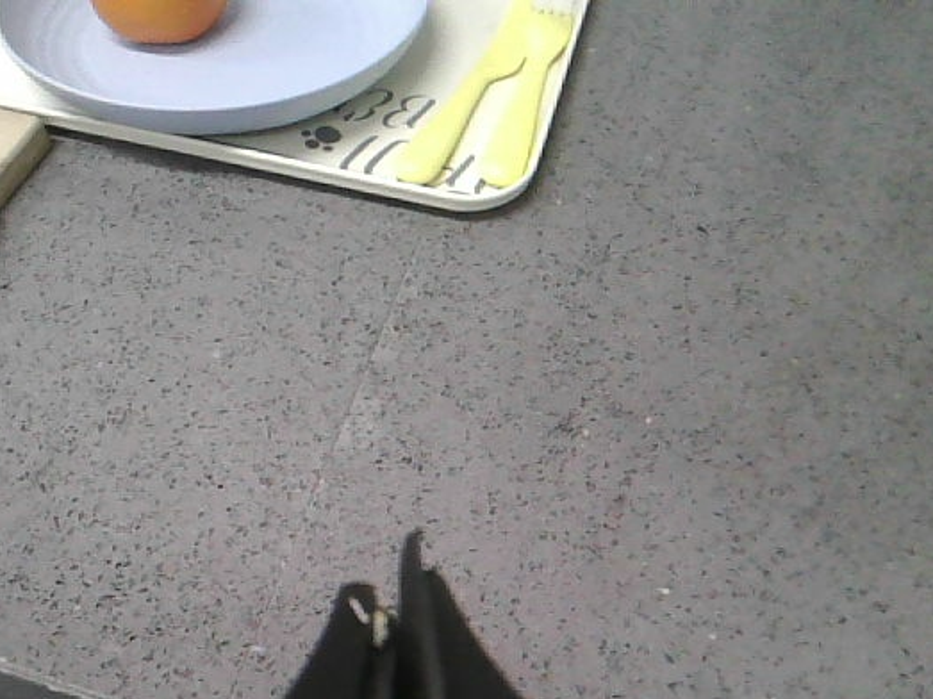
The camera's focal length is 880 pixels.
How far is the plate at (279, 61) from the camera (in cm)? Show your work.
Real size ~ 18.0 cm
Opposite edges: (24, 67), (389, 67)
Apparent size = 389 - 24 = 365 px
Depth = focal length * real size / apparent size = 880 * 18.0 / 365 = 43.4 cm
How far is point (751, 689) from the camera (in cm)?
28.3
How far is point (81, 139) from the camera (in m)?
0.445
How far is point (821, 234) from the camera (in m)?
0.402
